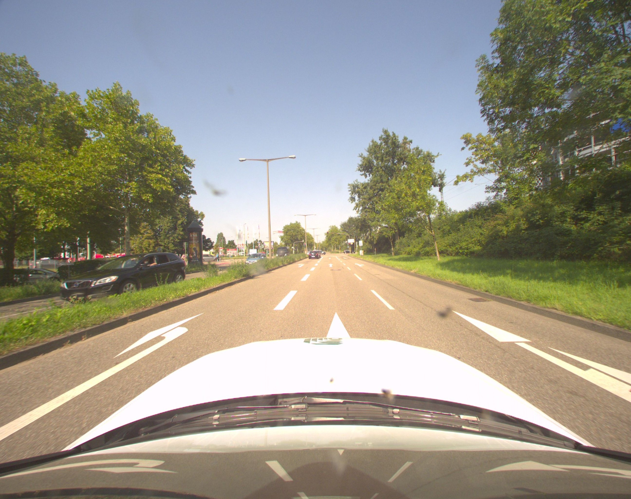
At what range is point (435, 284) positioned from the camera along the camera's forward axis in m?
9.93

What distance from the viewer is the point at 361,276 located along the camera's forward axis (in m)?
13.2

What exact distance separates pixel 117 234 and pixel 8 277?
701 cm

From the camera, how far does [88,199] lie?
48.6ft

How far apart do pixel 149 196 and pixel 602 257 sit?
78.8 ft

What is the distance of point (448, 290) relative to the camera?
27.8ft

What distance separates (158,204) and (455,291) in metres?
20.1

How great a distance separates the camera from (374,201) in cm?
3853

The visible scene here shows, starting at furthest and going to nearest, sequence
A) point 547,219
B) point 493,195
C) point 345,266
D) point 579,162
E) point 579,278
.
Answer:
point 493,195 → point 345,266 → point 547,219 → point 579,278 → point 579,162

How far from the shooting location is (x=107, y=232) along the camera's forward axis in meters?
21.4

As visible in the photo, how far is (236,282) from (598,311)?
443 inches

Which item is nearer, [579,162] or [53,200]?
[579,162]

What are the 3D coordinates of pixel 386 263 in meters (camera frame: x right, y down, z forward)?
(5.80, 1.34, 20.53)

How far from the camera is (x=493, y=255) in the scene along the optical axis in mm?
16098

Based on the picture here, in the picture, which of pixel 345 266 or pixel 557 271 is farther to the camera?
pixel 345 266

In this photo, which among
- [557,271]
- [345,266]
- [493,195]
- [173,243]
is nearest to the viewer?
[557,271]

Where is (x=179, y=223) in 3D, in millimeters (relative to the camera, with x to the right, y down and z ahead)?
(-39857, -6769, 66996)

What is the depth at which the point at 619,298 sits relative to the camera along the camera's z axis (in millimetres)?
5224

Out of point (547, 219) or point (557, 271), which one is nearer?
point (557, 271)

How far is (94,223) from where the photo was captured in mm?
21878

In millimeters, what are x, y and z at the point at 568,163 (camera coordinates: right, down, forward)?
(6018, -2014, 5715)

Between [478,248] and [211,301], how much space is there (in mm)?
18671

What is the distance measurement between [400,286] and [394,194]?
11.3 m
